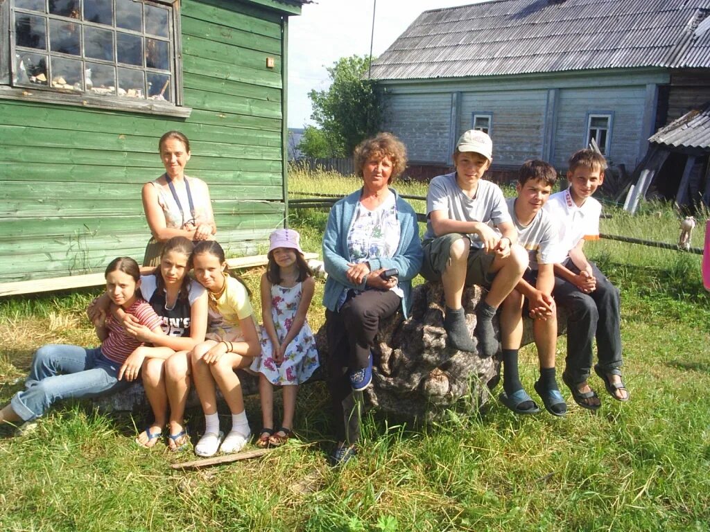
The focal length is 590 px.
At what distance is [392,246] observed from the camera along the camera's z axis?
11.0 feet

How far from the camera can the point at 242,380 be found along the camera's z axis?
363 cm

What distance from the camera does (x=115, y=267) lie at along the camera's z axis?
11.1ft

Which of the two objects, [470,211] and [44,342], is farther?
[44,342]

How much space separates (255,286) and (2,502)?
4110mm

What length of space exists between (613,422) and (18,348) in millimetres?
4493

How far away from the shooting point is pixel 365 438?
10.8 feet

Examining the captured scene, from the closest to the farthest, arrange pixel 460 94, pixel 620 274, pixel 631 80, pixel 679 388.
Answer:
pixel 679 388, pixel 620 274, pixel 631 80, pixel 460 94

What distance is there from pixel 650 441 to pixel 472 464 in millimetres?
1081

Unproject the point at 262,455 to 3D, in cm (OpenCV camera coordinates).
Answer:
(-52, 106, 328)

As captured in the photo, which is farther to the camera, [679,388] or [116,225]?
[116,225]

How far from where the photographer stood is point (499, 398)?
3.49m

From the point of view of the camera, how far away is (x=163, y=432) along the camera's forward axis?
3.48 m

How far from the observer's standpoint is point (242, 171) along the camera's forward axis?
7.73 m

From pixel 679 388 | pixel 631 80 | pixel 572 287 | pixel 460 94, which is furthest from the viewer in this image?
pixel 460 94

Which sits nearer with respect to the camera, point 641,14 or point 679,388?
point 679,388

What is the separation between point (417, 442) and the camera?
133 inches

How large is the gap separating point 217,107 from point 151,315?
4.50 meters

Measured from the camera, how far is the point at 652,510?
2.87 meters

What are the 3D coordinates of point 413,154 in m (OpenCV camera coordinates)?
(2.20, -4.18, 22.05)

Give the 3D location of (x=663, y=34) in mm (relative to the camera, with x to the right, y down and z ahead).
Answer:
(8539, -6407, 16266)

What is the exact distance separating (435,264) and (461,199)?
1.40 ft

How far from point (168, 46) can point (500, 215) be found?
16.0 feet
